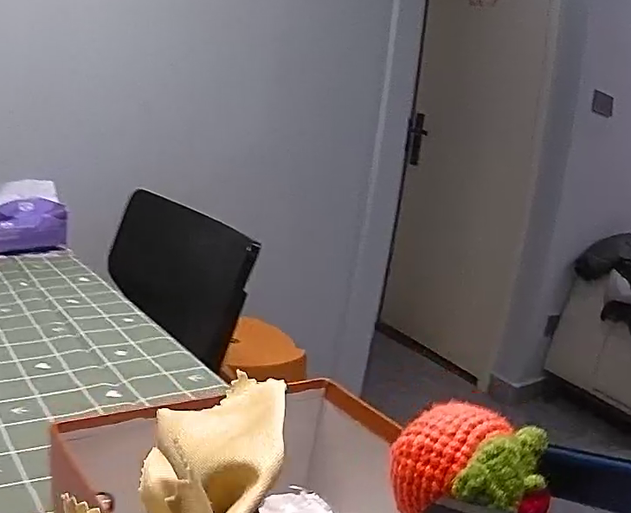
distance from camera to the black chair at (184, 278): 35.0 inches
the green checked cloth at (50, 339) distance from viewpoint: 28.8 inches
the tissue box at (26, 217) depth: 41.5 inches
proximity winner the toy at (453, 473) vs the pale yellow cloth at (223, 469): The pale yellow cloth
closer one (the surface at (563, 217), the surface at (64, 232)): The surface at (64, 232)
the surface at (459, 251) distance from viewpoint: 110.9 inches
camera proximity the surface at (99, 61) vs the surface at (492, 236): The surface at (99, 61)
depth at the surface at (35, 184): 43.7 inches
